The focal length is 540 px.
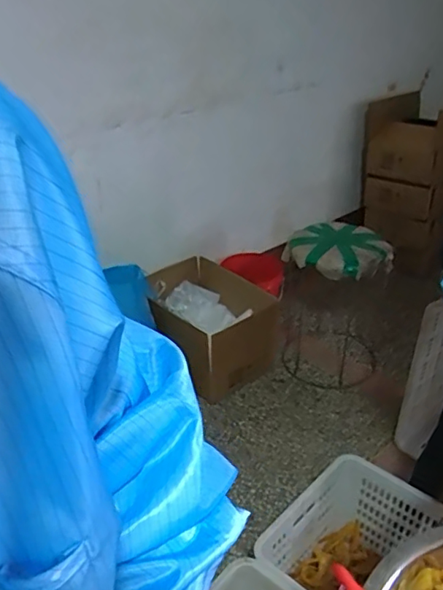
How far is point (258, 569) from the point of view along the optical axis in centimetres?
99.3

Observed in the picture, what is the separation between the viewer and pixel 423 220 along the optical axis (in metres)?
2.344

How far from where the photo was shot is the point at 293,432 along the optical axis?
171.4 cm

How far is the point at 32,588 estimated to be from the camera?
0.184 metres

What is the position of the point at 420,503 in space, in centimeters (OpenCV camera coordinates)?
(43.7, 45.9, 111.2)

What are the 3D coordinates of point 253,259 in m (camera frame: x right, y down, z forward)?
(0.140, -0.134, 2.253)

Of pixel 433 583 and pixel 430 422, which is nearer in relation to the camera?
pixel 433 583

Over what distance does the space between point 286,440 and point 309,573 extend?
1.781 ft

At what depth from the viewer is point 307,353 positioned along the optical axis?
83.05 inches

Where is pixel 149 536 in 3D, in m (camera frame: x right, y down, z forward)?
(-0.039, 0.133, 0.289)

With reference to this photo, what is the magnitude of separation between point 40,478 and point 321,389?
69.50 inches

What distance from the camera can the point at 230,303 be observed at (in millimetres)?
2024

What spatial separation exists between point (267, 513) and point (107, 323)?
1.367 m

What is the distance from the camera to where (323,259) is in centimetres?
167.6

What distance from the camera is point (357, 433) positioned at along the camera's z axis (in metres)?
1.681

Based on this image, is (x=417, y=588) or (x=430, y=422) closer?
(x=417, y=588)

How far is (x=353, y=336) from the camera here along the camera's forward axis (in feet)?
6.869

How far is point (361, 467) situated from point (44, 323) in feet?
3.825

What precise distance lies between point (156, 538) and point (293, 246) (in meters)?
1.539

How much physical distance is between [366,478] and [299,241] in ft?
2.811
